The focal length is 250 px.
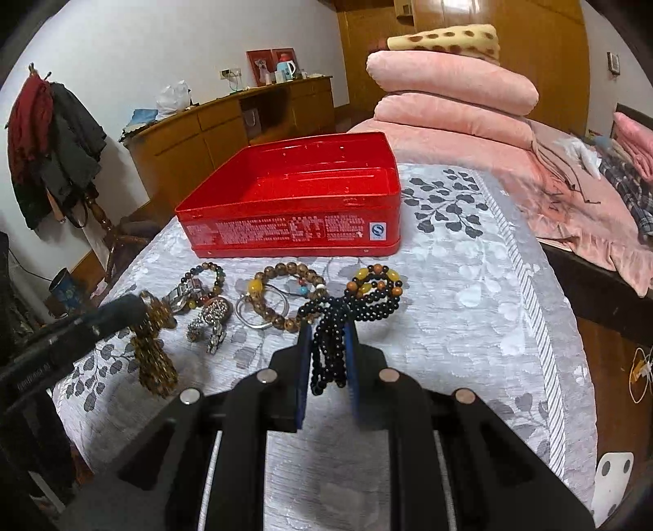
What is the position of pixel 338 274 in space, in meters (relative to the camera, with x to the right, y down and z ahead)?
(0.010, 0.006, 0.234)

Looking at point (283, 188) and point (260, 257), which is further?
point (283, 188)

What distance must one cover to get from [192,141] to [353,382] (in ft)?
5.704

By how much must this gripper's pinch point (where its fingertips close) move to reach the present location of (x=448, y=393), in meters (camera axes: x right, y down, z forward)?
(0.080, 0.048, 0.011)

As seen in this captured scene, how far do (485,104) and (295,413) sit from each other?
985mm

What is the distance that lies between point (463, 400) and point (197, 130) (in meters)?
1.798

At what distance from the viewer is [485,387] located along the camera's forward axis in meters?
0.135

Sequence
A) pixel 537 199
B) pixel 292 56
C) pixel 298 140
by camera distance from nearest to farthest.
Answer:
pixel 298 140 < pixel 537 199 < pixel 292 56

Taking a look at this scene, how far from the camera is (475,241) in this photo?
24.1cm

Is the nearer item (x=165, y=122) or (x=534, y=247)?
(x=534, y=247)

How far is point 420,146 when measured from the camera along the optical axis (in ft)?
2.176

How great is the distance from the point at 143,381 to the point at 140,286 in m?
0.184

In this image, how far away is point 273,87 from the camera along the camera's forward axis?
64.85 inches

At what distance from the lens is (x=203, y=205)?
298 millimetres

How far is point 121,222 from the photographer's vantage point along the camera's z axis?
1218 millimetres

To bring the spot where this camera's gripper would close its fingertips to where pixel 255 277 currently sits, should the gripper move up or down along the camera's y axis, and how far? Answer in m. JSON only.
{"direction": "up", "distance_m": 0.028}

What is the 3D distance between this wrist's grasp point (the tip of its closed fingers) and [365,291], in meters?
0.031

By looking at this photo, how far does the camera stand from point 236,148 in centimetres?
162.1

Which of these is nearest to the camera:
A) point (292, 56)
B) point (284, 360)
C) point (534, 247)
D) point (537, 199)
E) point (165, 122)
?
point (284, 360)

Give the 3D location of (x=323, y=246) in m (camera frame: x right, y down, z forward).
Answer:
(-0.004, -0.021, 0.245)

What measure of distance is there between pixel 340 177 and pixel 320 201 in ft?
0.666

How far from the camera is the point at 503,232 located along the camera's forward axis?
247 mm

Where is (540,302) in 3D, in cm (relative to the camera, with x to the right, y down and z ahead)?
(20.0, 3.2, 17.1)

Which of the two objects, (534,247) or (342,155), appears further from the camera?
(342,155)

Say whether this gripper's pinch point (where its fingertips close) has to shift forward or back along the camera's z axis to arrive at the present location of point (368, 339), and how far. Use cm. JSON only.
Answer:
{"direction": "forward", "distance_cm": 5.2}

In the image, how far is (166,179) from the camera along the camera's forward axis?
49.57 inches

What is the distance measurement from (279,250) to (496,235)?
248mm
